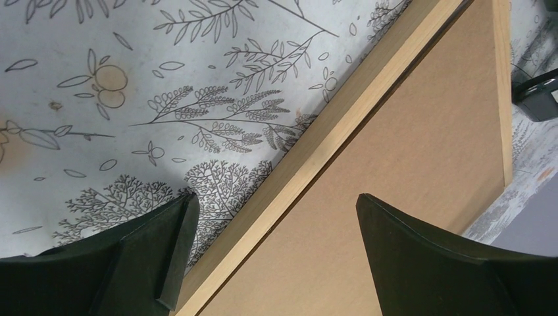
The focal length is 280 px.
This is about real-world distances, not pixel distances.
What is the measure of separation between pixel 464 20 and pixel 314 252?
190 mm

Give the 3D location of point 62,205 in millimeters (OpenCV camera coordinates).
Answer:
(-92, 18, 117)

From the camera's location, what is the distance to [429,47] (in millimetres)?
173

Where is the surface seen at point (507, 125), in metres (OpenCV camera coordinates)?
(0.252, -0.040, 0.310)

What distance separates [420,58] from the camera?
17.3 cm

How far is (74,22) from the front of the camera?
8.9 cm

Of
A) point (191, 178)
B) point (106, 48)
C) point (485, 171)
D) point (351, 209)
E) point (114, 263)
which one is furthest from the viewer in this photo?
point (485, 171)

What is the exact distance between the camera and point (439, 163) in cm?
26.7

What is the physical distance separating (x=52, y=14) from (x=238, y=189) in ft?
0.361

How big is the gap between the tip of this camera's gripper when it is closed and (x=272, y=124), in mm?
39

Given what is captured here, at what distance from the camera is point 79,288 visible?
0.204ft

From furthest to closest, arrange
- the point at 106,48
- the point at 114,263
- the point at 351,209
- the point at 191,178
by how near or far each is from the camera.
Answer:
the point at 351,209
the point at 191,178
the point at 106,48
the point at 114,263

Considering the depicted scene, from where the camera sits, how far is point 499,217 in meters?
0.601

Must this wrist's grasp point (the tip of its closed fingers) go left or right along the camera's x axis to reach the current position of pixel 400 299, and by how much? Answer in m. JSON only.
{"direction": "right", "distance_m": 0.044}

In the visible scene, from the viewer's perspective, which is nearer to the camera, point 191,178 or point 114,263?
point 114,263

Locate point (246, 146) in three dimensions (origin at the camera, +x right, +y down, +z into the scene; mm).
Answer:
(-18, -8, 150)

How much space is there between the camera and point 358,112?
157 mm

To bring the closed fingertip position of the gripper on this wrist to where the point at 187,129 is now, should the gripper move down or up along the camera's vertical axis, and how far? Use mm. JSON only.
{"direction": "up", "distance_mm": 33}

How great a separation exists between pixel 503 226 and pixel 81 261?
0.866 m

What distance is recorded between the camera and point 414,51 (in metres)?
0.157

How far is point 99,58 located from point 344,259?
24.0 centimetres

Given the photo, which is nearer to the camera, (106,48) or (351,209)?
(106,48)

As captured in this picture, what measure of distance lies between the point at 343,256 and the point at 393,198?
2.74 inches

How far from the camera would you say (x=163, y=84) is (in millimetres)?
112

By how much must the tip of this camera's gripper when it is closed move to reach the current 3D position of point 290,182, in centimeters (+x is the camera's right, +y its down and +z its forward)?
(0.8, -0.7, 1.3)
